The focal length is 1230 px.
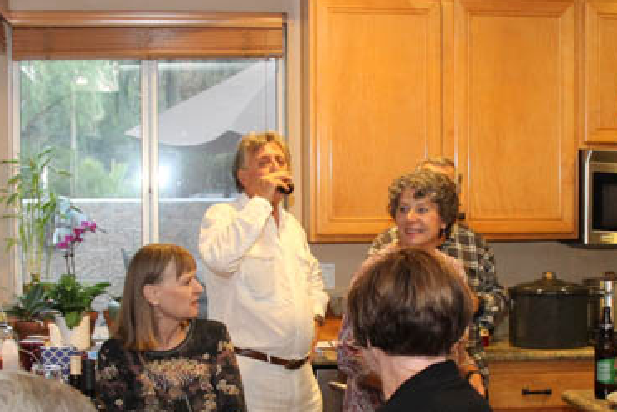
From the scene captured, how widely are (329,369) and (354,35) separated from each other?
1.31 metres

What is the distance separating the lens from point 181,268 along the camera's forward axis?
3149mm

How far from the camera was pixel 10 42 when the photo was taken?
524 cm

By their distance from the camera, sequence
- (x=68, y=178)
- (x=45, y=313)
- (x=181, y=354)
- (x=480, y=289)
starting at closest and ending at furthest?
1. (x=181, y=354)
2. (x=480, y=289)
3. (x=45, y=313)
4. (x=68, y=178)

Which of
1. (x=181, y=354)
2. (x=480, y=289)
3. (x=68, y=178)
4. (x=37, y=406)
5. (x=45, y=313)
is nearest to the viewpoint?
(x=37, y=406)

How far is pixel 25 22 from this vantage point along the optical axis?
17.1ft

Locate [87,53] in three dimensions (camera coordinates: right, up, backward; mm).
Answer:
(-918, 625, -5239)

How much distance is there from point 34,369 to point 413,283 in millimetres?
2211

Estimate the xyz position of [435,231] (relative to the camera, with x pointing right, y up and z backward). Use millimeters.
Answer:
(358, -73, -3476)

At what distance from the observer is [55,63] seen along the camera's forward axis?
5.40 metres

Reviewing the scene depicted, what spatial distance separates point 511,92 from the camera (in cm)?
499

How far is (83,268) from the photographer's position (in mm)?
5335

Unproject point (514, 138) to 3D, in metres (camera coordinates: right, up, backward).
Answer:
(0.83, 0.27, -4.98)

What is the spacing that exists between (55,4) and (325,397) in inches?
79.3

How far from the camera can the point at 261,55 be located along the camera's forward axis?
17.4ft

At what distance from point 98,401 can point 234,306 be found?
3.73 ft

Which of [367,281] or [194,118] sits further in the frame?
[194,118]

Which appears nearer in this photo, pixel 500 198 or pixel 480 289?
pixel 480 289

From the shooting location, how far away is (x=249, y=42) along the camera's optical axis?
531 cm

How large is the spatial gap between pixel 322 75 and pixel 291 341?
128 centimetres

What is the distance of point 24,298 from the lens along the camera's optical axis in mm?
4566

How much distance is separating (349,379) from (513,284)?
1999 mm
